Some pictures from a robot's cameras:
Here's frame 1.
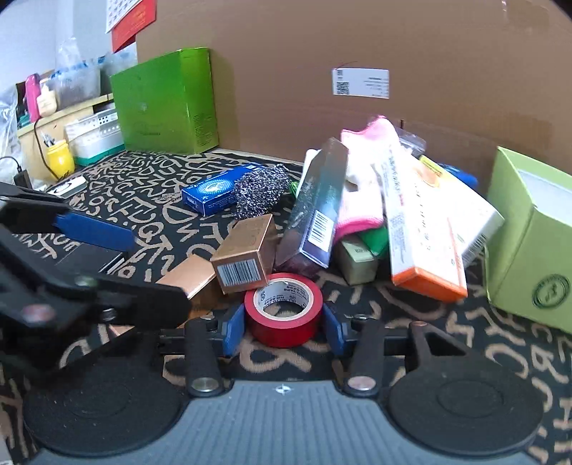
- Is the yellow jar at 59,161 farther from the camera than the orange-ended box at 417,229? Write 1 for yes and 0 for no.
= 1
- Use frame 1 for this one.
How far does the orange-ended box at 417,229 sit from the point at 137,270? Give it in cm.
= 22.0
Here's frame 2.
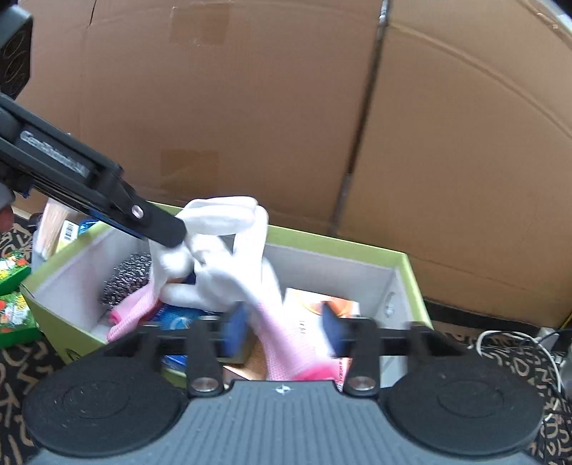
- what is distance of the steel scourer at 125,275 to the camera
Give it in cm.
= 22.7
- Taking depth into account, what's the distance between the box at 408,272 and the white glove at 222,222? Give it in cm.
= 15.9
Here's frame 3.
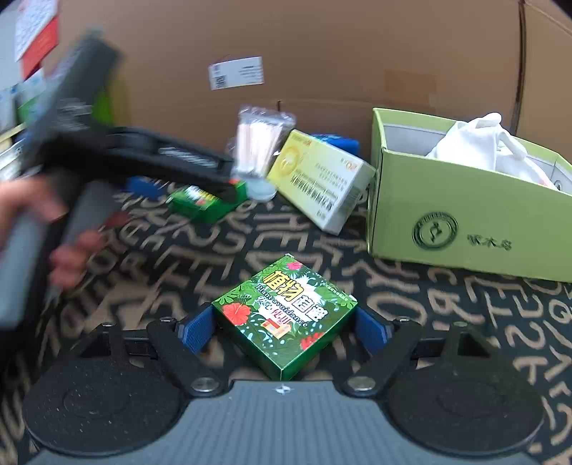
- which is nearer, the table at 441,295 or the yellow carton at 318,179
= table
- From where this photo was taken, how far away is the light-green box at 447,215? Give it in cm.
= 15.9
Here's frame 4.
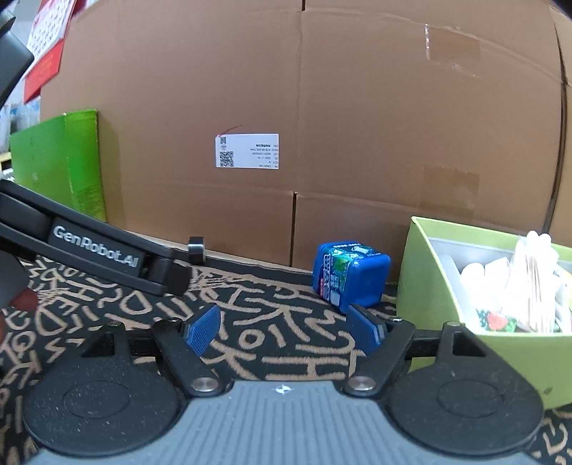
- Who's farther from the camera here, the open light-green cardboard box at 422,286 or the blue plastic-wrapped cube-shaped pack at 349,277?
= blue plastic-wrapped cube-shaped pack
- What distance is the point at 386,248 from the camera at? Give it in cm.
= 28.8
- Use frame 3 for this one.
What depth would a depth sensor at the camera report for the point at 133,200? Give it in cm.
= 30.2
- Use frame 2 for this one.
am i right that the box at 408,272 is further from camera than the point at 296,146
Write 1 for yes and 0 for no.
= 0
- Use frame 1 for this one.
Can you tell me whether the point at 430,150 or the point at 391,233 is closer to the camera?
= point at 391,233
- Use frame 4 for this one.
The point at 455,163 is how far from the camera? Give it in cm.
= 23.1
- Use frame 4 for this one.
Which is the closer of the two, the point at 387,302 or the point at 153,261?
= point at 153,261
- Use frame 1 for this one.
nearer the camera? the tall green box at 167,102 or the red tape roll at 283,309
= red tape roll
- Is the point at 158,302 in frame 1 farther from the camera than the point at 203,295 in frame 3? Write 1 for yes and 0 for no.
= 0
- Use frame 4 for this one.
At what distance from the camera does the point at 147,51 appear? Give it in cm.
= 27.3
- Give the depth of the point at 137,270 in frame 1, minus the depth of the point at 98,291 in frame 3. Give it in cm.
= 2.9
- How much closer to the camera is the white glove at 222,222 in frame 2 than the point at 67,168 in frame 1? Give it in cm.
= 39.8
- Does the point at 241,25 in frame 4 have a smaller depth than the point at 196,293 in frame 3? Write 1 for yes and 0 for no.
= 0
